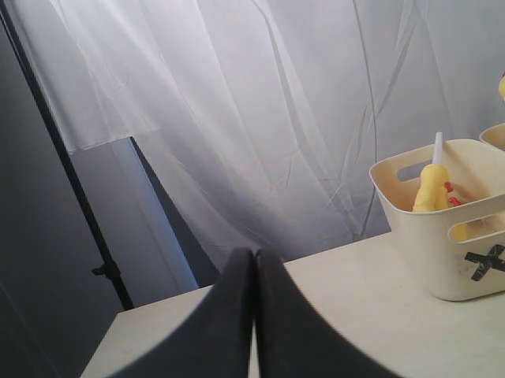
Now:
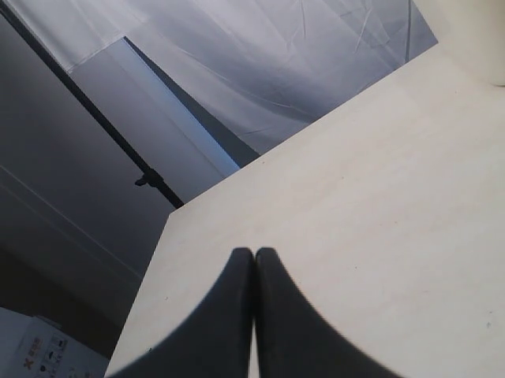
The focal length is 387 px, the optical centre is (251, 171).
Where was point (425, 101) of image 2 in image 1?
[375, 286]
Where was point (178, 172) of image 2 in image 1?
[132, 263]
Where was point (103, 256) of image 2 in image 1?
[19, 327]
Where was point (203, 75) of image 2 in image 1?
[188, 187]
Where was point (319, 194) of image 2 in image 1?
hidden
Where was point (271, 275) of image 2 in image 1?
on the gripper
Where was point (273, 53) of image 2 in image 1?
[256, 189]
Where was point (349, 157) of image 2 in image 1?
hidden
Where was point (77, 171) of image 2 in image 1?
[31, 235]
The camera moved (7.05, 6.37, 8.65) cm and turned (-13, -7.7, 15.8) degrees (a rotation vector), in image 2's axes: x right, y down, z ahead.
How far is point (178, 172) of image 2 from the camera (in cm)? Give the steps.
Same point in image 1: (132, 263)
Lens distortion: small
Corrected for the turn = (132, 263) rotated by (13, 7.7, -15.8) degrees = (205, 193)
Parallax in x = 205 - 178 = 27 px
Pixels from centre = 205 - 251 = -46 px
Depth = (focal length · move right - pixels from centre · move ahead) / parallax = (387 · 7.05 - (-46) · 8.65) / 27 = (2728.35 - (-397.9)) / 27 = 3126.25 / 27 = 115.8 cm
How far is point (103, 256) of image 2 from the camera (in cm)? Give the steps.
Same point in image 1: (19, 327)
Lens distortion: small
Corrected for the turn = (19, 327) rotated by (13, 7.7, -15.8) degrees = (130, 269)
Parallax in x = 130 - 103 = 27 px
Pixels from centre = 130 - 251 = -121 px
Depth = (focal length · move right - pixels from centre · move ahead) / parallax = (387 · 7.05 - (-121) · 8.65) / 27 = (2728.35 - (-1046.65)) / 27 = 3775 / 27 = 139.8 cm
